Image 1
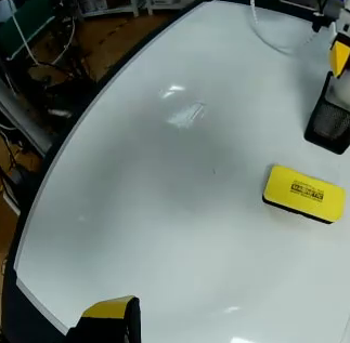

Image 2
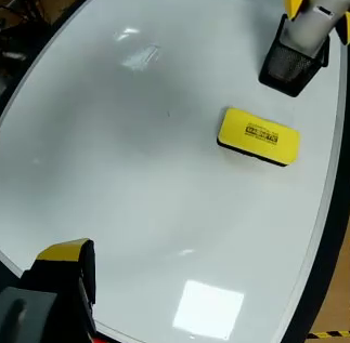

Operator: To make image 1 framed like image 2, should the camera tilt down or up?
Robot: down
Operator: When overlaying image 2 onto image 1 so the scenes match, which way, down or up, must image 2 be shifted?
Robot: down
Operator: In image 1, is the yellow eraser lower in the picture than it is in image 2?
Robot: yes
